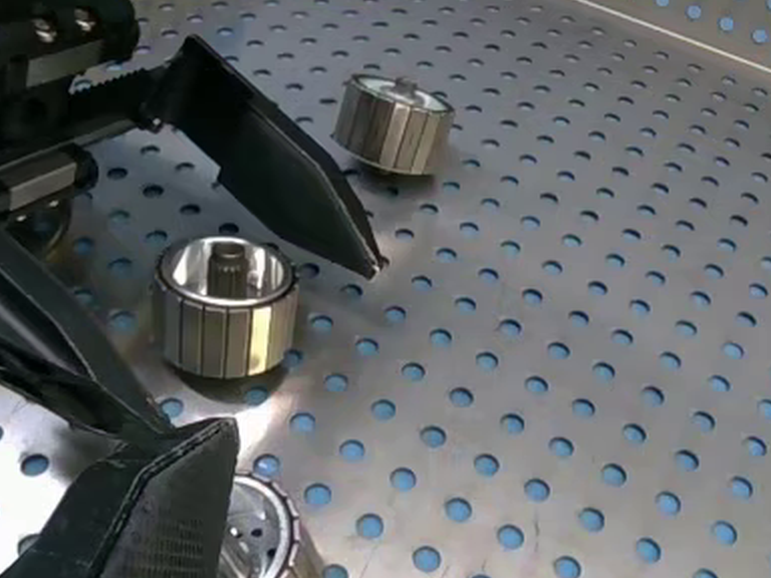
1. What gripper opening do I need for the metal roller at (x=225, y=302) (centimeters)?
3.6 cm
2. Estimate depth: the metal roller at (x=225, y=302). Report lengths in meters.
0.190 m
